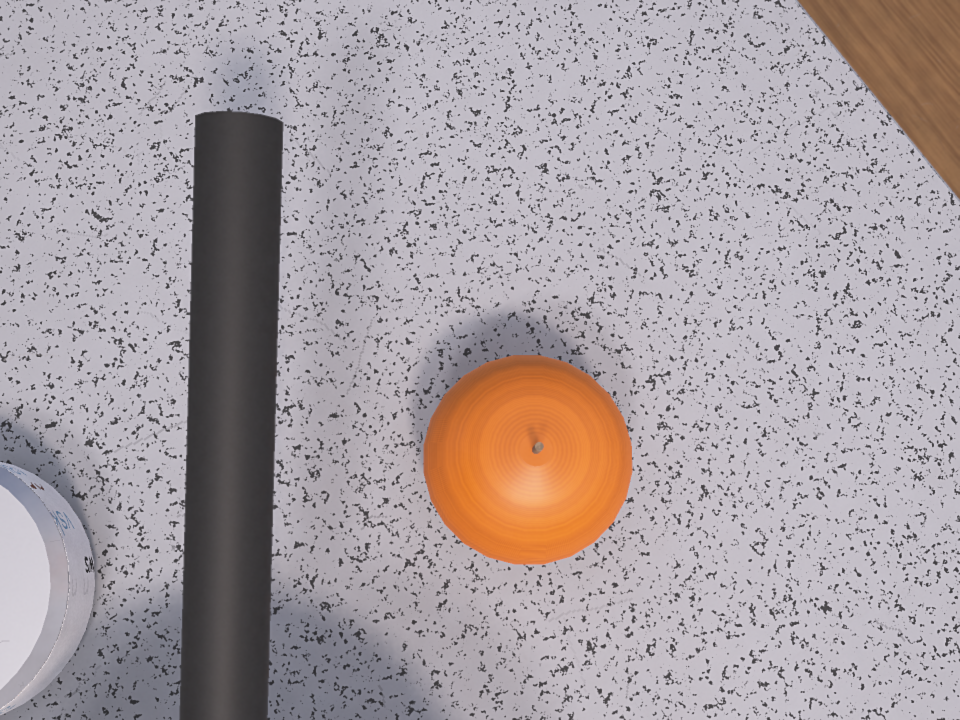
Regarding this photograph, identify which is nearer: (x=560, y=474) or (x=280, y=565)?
(x=560, y=474)

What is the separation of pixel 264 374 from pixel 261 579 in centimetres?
5.1

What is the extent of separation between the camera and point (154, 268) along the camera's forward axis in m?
0.38

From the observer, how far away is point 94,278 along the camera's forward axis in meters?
0.38

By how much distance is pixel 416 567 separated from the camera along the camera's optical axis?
0.37 metres

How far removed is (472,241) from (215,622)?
17.6 cm

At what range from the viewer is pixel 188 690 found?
26.3 cm

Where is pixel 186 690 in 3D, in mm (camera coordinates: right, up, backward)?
(-72, -81, -264)

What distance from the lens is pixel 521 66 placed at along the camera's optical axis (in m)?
0.40

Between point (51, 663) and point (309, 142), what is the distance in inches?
7.67

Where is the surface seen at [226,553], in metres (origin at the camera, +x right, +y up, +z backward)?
(-0.061, -0.047, -0.261)

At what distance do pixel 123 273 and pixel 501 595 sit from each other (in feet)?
0.57

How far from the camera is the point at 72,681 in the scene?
355 millimetres

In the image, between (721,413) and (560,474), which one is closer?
(560,474)

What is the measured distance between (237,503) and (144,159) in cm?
17.6

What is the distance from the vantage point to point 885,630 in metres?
0.37

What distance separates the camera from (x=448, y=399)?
33.3cm

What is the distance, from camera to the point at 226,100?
39.3cm

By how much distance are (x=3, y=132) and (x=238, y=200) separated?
175 mm

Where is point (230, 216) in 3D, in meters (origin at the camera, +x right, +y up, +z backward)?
(-0.060, 0.035, -0.261)
